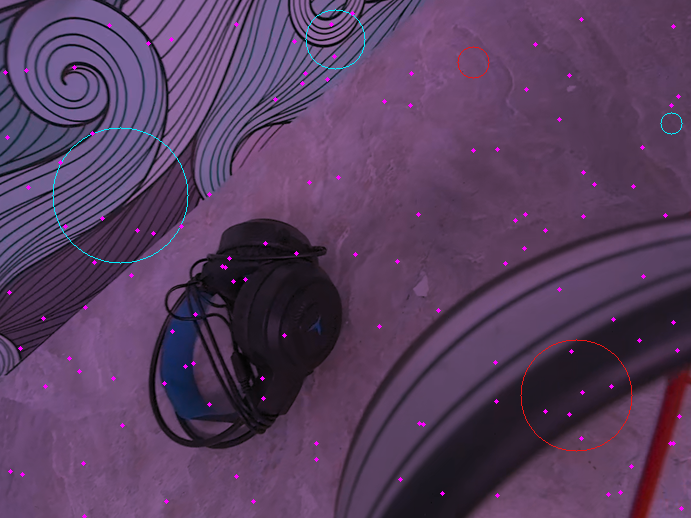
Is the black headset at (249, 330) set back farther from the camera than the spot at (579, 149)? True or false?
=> False
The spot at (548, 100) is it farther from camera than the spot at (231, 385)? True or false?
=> True
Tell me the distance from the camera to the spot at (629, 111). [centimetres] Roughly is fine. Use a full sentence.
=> The z-distance from the camera to the spot at (629, 111) is 42cm.
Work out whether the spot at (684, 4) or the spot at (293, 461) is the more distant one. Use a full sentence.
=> Between the spot at (684, 4) and the spot at (293, 461), the object deeper in the scene is the spot at (684, 4).
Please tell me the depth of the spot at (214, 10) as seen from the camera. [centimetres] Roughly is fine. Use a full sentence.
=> Relative to the camera, the spot at (214, 10) sits at a depth of 51cm.
